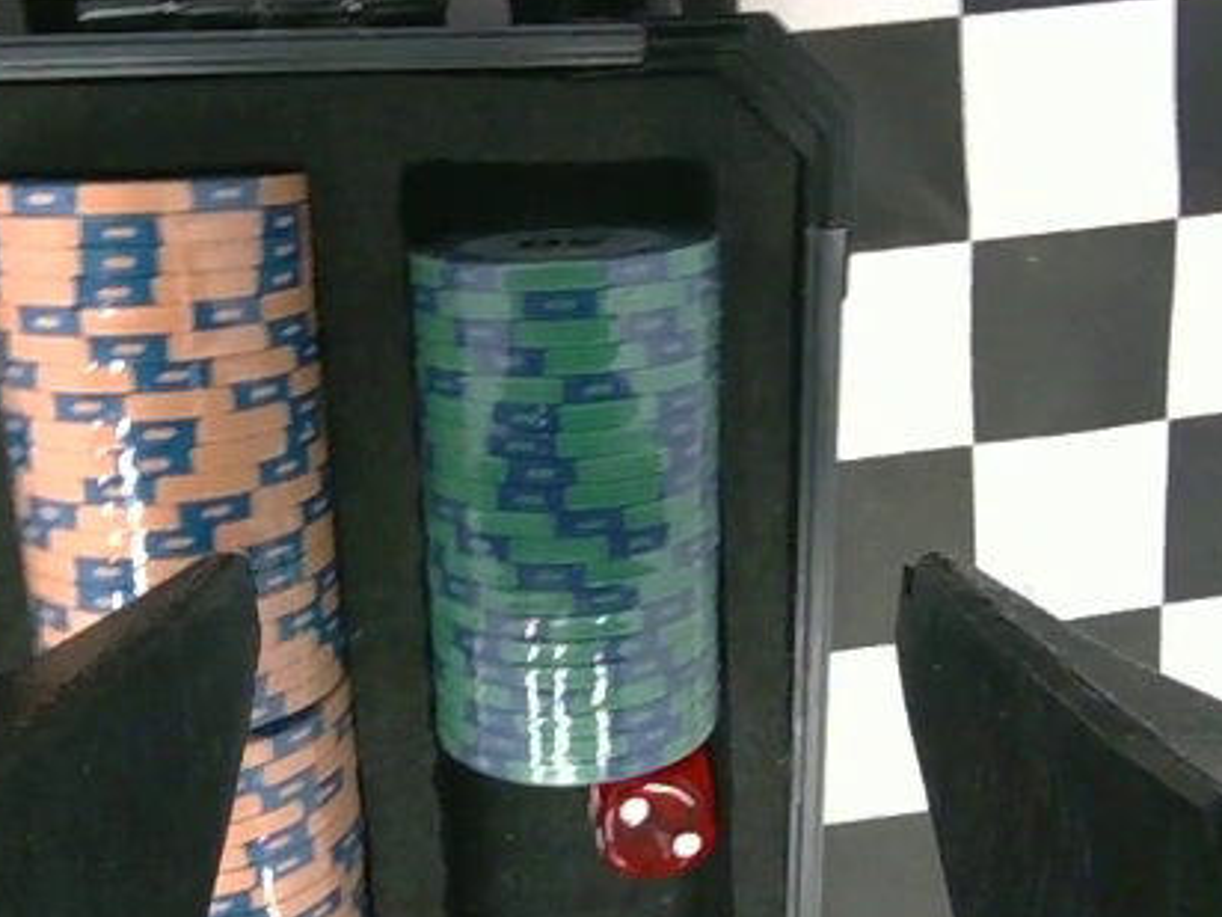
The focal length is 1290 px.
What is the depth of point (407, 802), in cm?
18.0
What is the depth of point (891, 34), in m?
0.21
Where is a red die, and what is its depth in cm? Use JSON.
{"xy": [654, 814], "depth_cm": 19.0}
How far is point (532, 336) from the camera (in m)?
0.15
